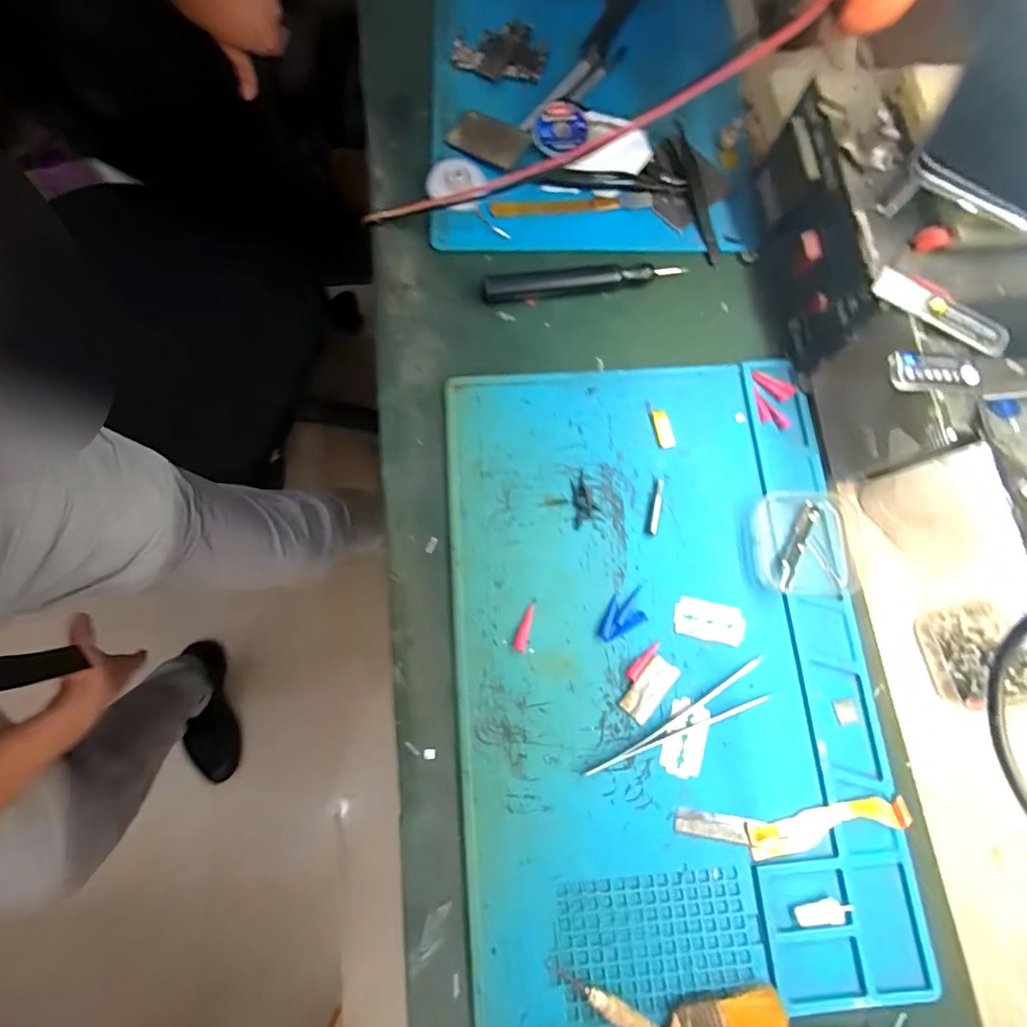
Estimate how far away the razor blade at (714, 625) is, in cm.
30.2
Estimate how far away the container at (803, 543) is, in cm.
30.7
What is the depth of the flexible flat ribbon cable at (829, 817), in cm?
27.5
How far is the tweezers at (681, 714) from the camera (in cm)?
28.6
